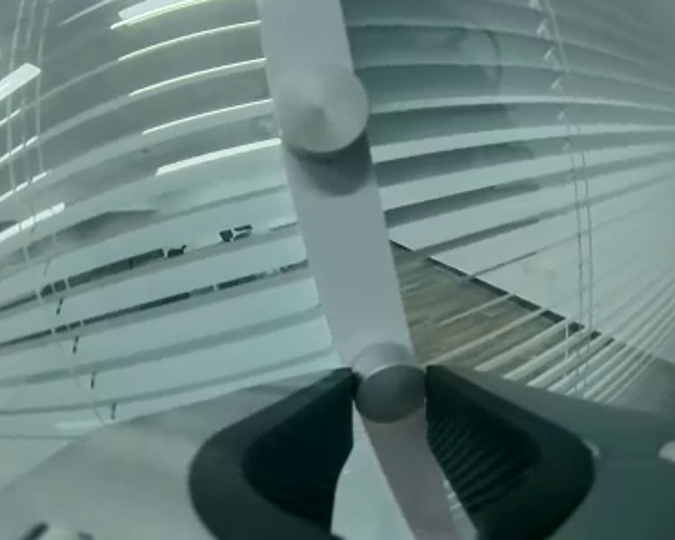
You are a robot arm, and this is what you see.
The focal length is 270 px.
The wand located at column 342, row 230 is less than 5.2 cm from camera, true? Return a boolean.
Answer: False
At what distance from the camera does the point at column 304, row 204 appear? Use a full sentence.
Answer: Relative to the camera, the point at column 304, row 204 sits at a depth of 9.1 cm.
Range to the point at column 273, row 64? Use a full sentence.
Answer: The distance between the lens and the point at column 273, row 64 is 7.0 cm.
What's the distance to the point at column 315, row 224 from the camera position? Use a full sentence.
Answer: The point at column 315, row 224 has a depth from the camera of 9.1 cm.
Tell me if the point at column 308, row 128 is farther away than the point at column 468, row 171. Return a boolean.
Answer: False
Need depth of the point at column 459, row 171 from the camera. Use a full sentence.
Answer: The point at column 459, row 171 is at a depth of 12.7 cm.
